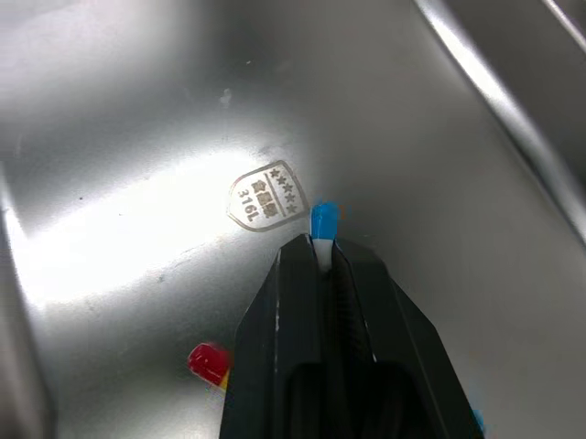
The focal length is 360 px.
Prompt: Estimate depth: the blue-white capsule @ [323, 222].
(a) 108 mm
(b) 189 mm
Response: a

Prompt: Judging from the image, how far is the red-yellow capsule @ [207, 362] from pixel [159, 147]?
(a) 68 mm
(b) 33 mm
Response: a

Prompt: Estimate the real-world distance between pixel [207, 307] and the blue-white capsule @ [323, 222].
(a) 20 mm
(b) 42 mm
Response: b

